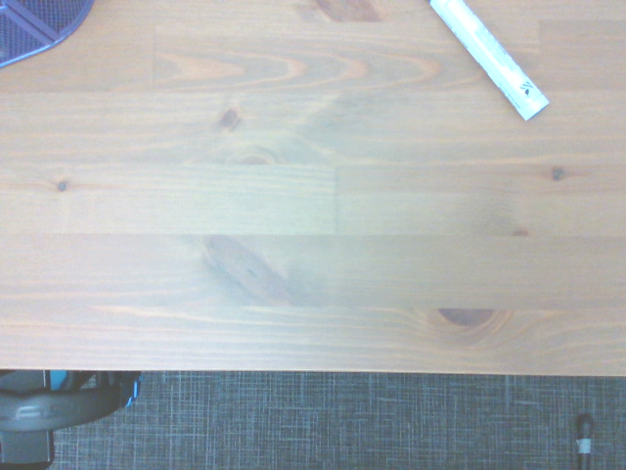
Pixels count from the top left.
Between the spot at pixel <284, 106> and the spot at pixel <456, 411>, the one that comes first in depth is the spot at pixel <284, 106>.
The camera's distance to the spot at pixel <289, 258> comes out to 389 mm.
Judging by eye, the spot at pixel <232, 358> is 388 mm from the camera.
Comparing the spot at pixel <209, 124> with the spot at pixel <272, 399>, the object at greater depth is the spot at pixel <272, 399>.
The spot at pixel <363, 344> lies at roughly 387 mm from the camera.
